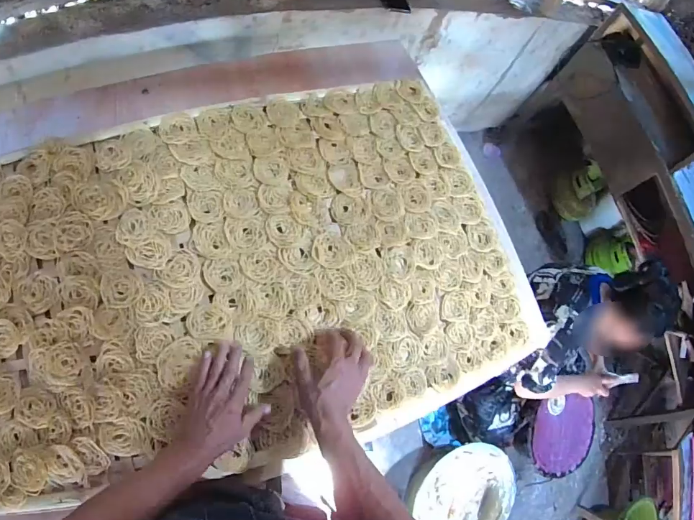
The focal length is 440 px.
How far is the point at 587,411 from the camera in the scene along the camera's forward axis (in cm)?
135.6

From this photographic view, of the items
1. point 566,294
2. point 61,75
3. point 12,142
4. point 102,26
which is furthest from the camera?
point 566,294

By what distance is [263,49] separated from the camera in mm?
937

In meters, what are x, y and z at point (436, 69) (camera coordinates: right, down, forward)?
(0.322, -0.604, 1.333)

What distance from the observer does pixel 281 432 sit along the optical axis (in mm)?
604

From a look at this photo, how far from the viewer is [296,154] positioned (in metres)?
0.761

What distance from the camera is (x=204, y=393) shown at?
0.535 meters

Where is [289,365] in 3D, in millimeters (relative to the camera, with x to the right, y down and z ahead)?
(-80, 155, 636)

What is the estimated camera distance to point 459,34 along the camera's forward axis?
1.190 metres

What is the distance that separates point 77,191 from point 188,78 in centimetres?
32.2

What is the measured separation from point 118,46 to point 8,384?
67.5 cm

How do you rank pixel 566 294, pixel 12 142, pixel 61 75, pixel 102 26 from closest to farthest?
pixel 12 142 < pixel 102 26 < pixel 61 75 < pixel 566 294

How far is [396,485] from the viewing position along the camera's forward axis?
1.269 metres

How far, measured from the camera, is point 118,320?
56.9 cm

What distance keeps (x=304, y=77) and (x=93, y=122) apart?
0.432m

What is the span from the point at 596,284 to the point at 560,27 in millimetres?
909

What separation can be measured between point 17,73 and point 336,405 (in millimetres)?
845

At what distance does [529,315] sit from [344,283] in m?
0.381

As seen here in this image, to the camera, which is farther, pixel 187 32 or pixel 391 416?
pixel 187 32

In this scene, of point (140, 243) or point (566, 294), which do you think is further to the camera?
point (566, 294)

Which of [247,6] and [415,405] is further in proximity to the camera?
[247,6]

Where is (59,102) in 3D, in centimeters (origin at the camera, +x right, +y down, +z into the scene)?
(-52.1, -29.7, 65.4)

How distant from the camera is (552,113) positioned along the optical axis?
190.0 centimetres
